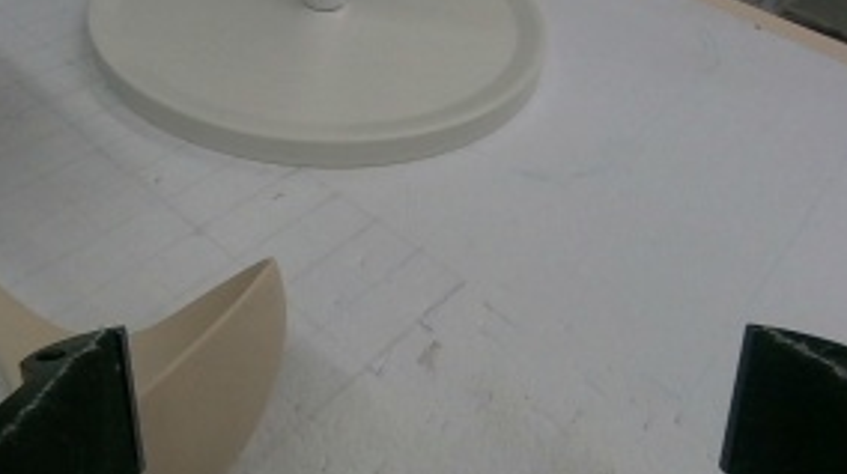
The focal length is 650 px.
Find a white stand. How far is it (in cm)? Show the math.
Pixel: (296, 76)
Endpoints: (102, 68), (538, 68)
Size in pixels = 538 - 102 = 436 px
True size ~ 17.8 cm
Depth = focal length * true size / size in pixels = 650 * 17.8 / 436 = 26.5 cm
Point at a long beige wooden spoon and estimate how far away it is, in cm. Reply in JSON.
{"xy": [210, 350], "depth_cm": 11.9}
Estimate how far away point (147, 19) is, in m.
0.28
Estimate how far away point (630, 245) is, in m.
0.23
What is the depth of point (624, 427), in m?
0.18
